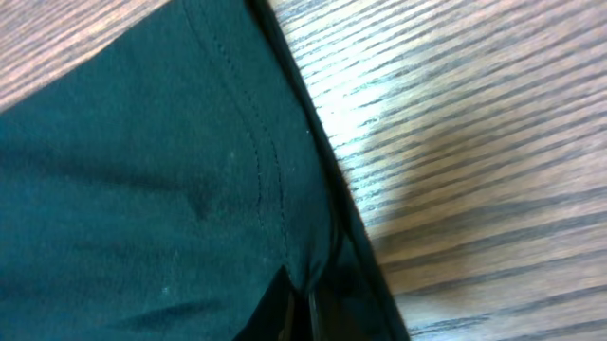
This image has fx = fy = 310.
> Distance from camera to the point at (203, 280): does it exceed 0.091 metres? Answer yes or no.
yes
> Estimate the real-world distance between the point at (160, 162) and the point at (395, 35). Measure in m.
approximately 0.095 metres
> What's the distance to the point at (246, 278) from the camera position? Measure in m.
approximately 0.114 metres
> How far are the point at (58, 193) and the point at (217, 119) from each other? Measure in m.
approximately 0.082 metres
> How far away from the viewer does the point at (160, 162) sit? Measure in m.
approximately 0.118 metres
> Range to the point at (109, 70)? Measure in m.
approximately 0.122 metres
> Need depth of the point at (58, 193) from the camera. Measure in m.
approximately 0.132 metres
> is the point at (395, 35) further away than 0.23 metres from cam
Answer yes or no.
no
